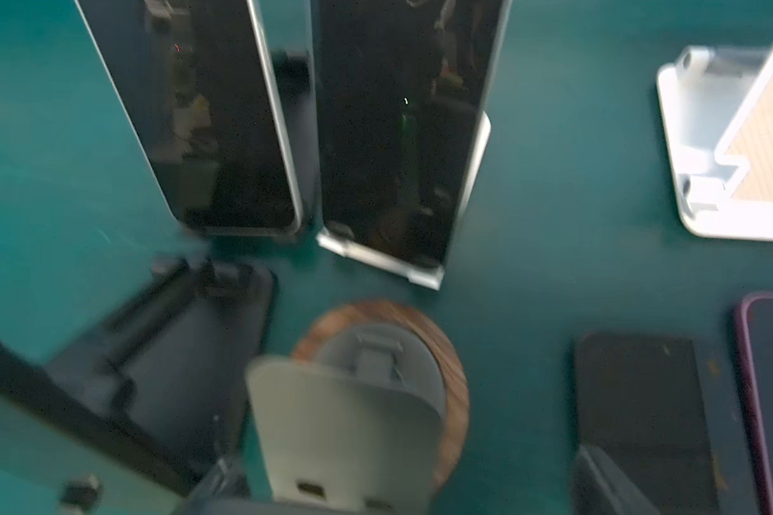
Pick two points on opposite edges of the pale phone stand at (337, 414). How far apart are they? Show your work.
True span ≈ 6.8 cm
Edge pixels: (251, 406), (442, 424)
Span in the image = √((442 − 251)² + (424 − 406)²) = 192 px
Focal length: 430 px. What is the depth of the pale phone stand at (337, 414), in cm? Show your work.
Depth = focal length × true span / span in the image = 430 × 6.8 / 192 = 15.2 cm
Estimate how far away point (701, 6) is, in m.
0.304
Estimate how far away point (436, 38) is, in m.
0.146
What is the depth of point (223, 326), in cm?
22.9
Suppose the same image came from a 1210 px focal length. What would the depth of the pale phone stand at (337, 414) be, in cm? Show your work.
Depth = focal length × true span / span in the image = 1210 × 6.8 / 192 = 42.9 cm
